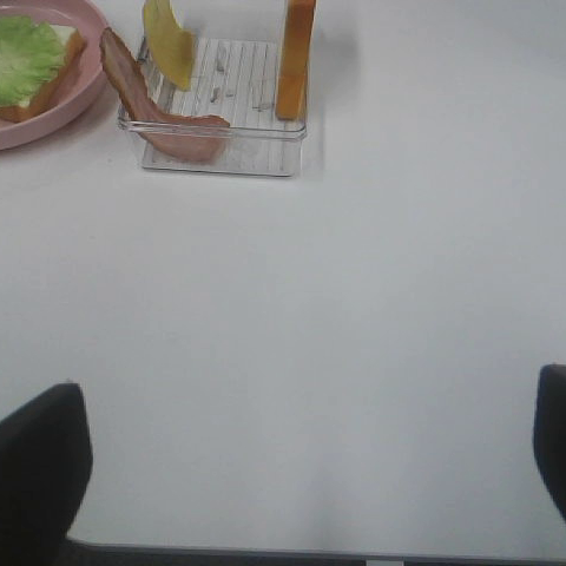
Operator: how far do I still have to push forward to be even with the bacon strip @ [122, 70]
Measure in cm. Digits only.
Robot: 33.2
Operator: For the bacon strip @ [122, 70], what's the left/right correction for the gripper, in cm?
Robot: left 11.9
